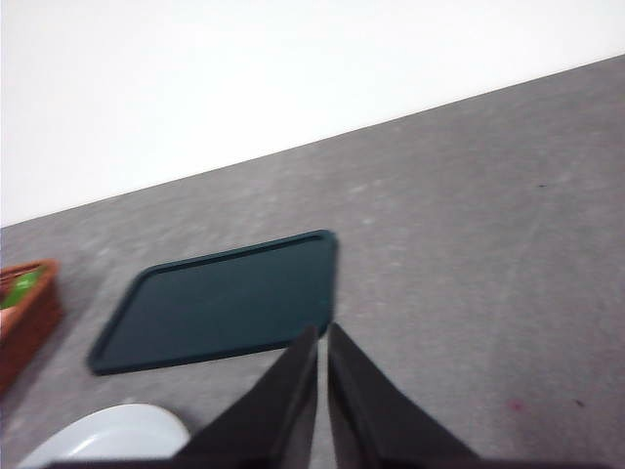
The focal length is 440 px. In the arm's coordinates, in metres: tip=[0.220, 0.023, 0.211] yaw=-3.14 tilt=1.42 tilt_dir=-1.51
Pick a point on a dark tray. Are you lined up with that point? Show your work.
Dark tray: at (220, 304)
Going straight down, the gripper lands: below the image
Gap right in the image ≈ -0.177 m
Gap up in the image ≈ 0.276 m
Image right, in the arm's axes = (cos(yaw), sin(yaw)) = (cos(-3.14), sin(-3.14)) = (-1.000, -0.002)
Image up, in the arm's axes = (-sin(yaw), cos(yaw)) = (0.002, -1.000)
Move = gap right · image right + gap up · image up = -0.177 · (-1.000, -0.002) + 0.276 · (0.002, -1.000) = (0.178, -0.276) m
New position = tip + move = (0.220, 0.023) + (0.178, -0.276) = (0.398, -0.253) m
Distance to move = √(0.178² + (-0.276)²) = 0.328 m
Lined up (within 0.02 m)? 0.328 ≥ 0.02, so no
